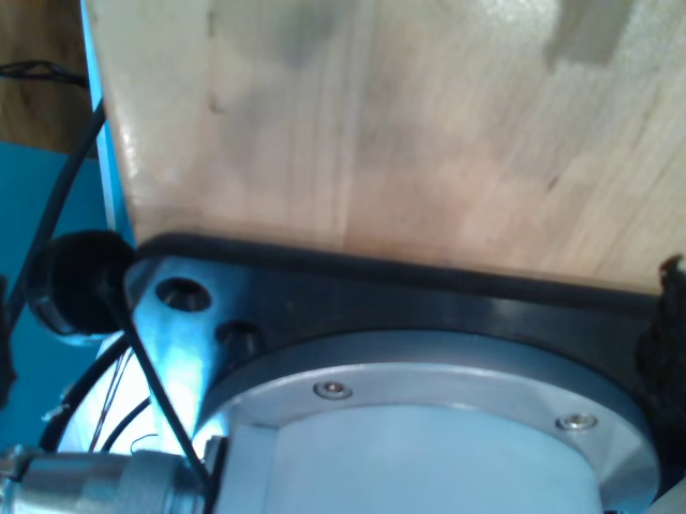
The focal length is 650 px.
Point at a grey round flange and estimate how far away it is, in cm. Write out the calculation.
Location: (522, 384)
Opposite edges: (253, 361), (651, 445)
Span in pixels = sqrt((651 - 253)^2 + (445 - 361)^2) = 407 px
Physical span ≈ 9.2 cm
Depth = focal length * physical span / span in pixels = 650 * 9.2 / 407 = 14.7 cm
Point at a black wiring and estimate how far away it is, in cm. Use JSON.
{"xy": [27, 70], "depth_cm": 104.9}
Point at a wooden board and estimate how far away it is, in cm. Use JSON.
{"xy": [501, 136], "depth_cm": 11.0}
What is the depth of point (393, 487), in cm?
12.8
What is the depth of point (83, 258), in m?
0.145
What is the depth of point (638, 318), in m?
0.128
